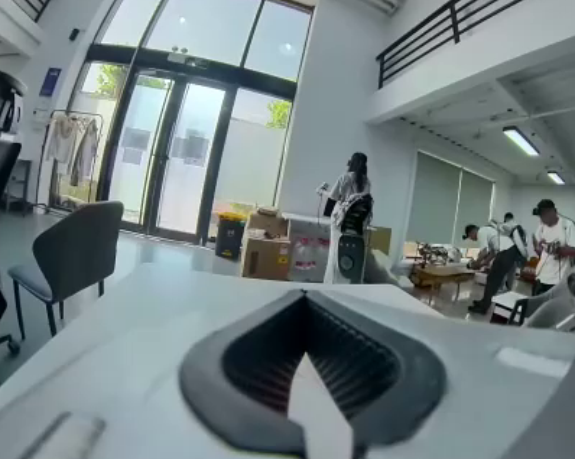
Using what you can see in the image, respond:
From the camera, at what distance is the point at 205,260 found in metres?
2.63

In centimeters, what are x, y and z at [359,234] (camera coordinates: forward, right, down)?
(212.0, 70.4, 6.3)

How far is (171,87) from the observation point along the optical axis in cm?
253.6

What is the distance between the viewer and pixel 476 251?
4.28m

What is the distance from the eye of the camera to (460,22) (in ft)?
4.30

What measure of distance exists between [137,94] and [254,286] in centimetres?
349.0

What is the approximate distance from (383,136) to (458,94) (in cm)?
135.4

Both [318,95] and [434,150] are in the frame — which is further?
[434,150]

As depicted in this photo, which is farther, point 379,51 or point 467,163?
point 467,163

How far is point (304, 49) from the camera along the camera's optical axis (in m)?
2.76

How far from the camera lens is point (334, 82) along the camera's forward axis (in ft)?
9.10

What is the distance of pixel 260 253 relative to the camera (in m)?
2.27

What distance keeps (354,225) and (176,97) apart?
2942 millimetres

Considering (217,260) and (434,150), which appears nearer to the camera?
(217,260)

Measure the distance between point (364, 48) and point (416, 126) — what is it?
1.66 m

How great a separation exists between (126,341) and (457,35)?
3185 mm

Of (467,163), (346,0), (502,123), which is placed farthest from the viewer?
(467,163)

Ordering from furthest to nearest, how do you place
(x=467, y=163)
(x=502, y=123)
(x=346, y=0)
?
(x=467, y=163) > (x=346, y=0) > (x=502, y=123)

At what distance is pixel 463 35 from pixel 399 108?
3.929 ft

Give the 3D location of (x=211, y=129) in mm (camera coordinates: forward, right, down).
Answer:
(2809, -1102, -1388)

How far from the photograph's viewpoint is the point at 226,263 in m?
2.67

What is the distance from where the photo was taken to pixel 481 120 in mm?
2231

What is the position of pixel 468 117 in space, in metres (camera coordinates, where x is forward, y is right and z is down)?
(2.300, 2.648, -1.515)
